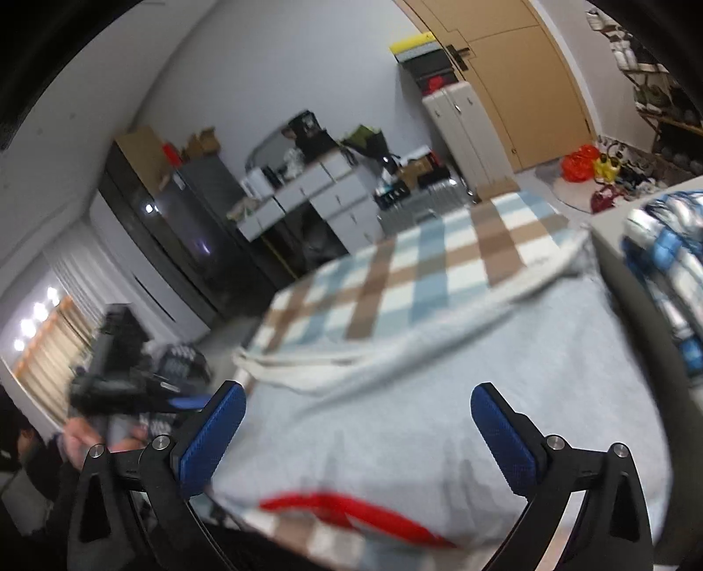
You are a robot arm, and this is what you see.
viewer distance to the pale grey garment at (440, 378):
29.0 cm
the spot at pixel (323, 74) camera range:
128.3 cm
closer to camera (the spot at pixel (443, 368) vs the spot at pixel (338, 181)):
the spot at pixel (443, 368)
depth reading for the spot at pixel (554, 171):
119.6 cm
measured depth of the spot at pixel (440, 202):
111.3 cm
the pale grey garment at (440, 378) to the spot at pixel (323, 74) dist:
187.7 cm
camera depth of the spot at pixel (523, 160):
138.5 cm
